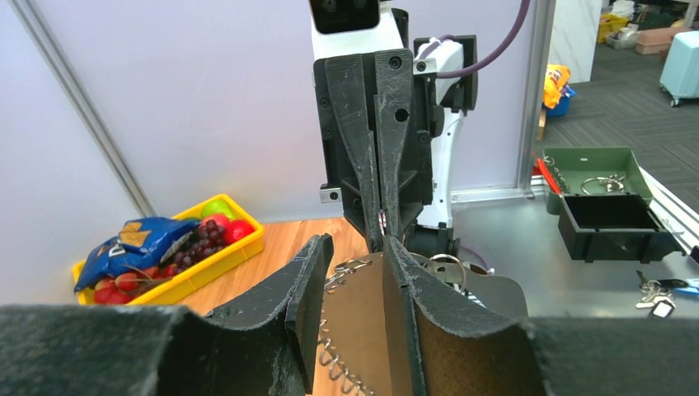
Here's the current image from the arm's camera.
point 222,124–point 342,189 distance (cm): 71
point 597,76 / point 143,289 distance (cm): 436
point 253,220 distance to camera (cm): 84
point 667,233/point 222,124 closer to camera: point 667,233
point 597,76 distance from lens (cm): 362
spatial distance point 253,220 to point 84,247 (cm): 40
